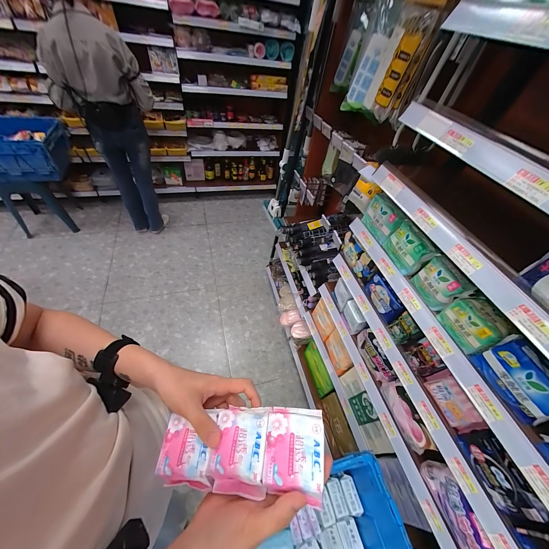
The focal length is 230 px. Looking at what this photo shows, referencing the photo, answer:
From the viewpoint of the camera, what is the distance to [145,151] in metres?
1.76

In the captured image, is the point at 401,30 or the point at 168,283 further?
the point at 168,283

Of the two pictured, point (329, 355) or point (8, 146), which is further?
point (8, 146)

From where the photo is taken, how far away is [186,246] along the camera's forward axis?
222.8 cm

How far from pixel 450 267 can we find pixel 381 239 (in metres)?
0.21

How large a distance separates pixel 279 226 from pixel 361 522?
138.0 centimetres

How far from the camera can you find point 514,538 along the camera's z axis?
45.9 cm

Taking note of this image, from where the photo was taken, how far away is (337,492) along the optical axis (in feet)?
2.32

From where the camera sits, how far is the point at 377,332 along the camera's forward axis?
29.14 inches

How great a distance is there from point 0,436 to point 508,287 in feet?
2.20

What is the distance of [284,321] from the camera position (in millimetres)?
1514

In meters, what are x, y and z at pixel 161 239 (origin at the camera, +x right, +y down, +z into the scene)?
(-1.129, -0.352, 2.301)

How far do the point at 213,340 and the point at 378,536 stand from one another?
124.0 cm

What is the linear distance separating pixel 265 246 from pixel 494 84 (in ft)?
6.14

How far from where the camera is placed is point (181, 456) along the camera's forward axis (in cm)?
28.1

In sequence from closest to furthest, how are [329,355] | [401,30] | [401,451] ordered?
[401,30] → [401,451] → [329,355]

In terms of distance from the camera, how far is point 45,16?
1.54 m

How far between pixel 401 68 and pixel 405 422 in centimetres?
98.5

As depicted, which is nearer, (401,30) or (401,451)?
(401,30)

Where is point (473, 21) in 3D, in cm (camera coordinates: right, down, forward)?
(38.4, -48.8, 44.5)

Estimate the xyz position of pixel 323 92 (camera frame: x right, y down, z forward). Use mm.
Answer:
(220, -827, 1045)

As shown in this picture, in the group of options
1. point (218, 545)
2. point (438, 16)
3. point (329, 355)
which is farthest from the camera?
point (329, 355)

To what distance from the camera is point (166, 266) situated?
2.03 m
